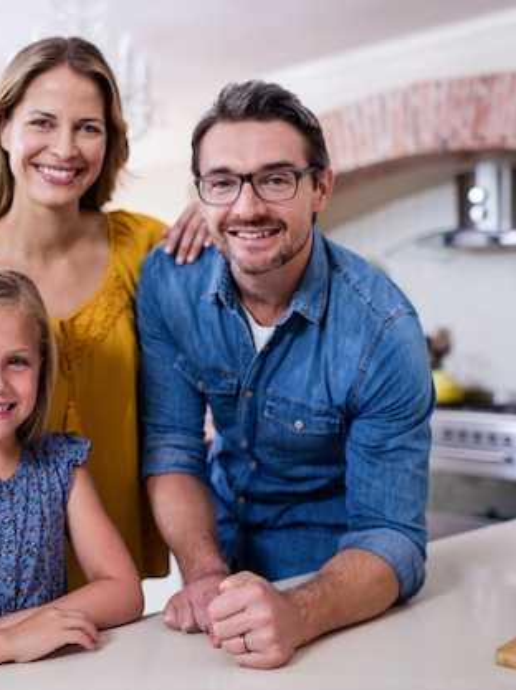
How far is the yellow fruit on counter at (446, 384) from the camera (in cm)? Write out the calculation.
Edges: (442, 369), (442, 404)
True size ≈ 19.0 cm
Size in pixels = 404 - 369 = 35 px
Focal length ≈ 970 px
Depth = focal length · true size / size in pixels = 970 · 19.0 / 35 = 526.6 cm
